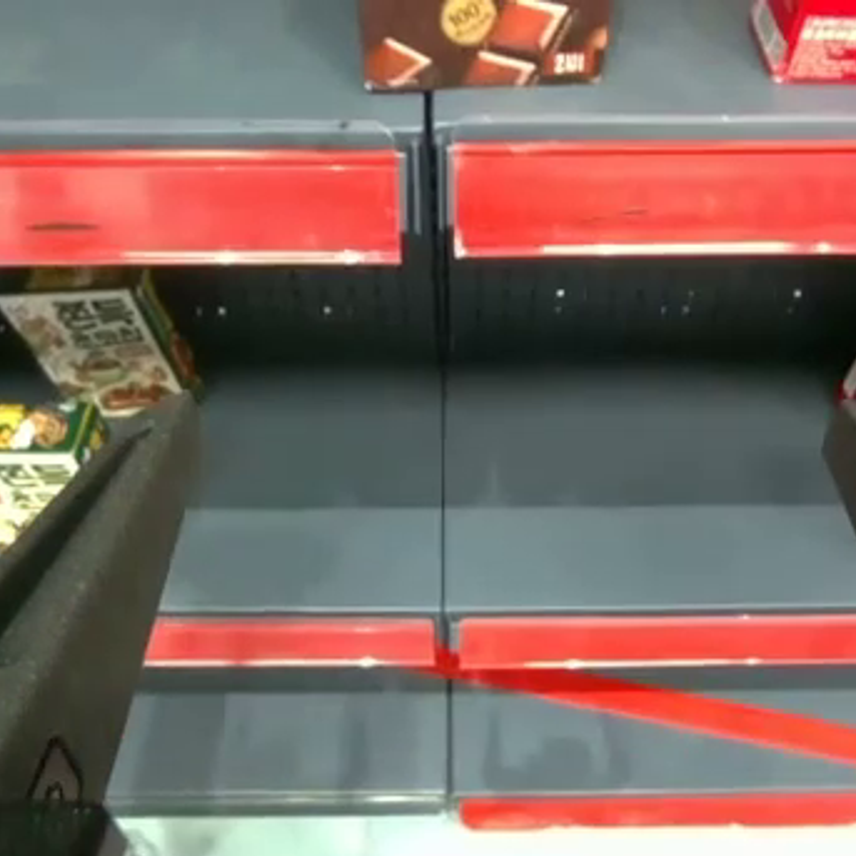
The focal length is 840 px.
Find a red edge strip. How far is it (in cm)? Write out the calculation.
Pixel: (106, 208)
Edge pixels: (33, 153), (33, 263)
Size in pixels = 263 - 153 = 110 px
Physical size: about 4.0 cm
Depth = focal length * physical size / size in pixels = 840 * 4.0 / 110 = 30.5 cm
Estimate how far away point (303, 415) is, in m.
0.75
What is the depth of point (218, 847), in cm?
97.8
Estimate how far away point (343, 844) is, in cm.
98.2
